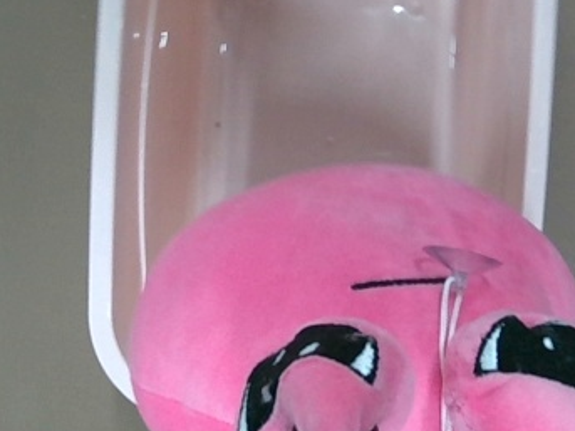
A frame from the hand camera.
Input: which is nearer, the box @ (113, 155) or the toy @ (374, 287)
Answer in JSON.
Output: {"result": "toy"}
Input: What's the depth to point (126, 421)? Answer in mm. Answer in JSON.
Output: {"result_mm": 497}
Input: Looking at this photo, what's the depth of point (215, 285)? Answer in mm. Answer in JSON.
Output: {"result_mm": 218}
